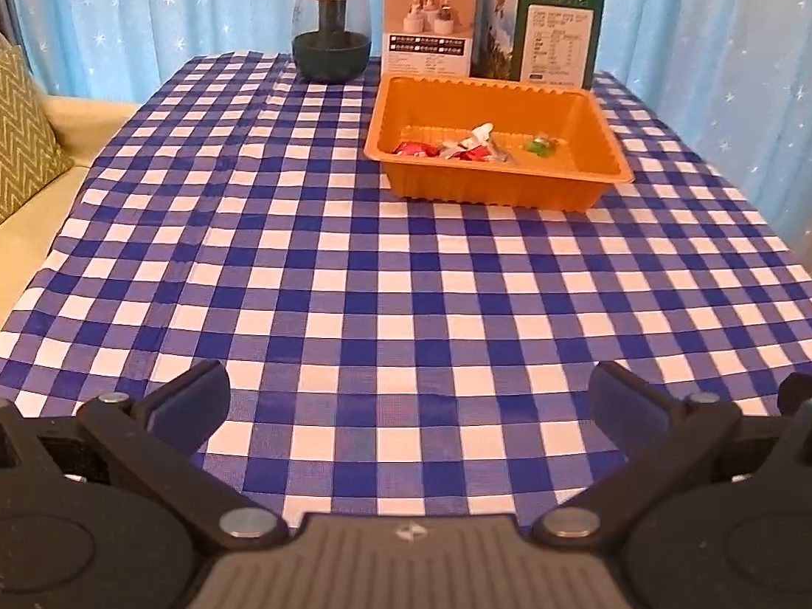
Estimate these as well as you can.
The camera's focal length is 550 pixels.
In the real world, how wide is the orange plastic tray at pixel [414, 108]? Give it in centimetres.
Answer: about 27.2 centimetres
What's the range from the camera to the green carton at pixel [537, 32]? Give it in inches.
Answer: about 27.0 inches
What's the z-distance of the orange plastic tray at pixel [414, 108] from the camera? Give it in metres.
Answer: about 0.693 metres
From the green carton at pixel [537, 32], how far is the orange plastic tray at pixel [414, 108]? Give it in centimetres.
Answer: about 19.6 centimetres
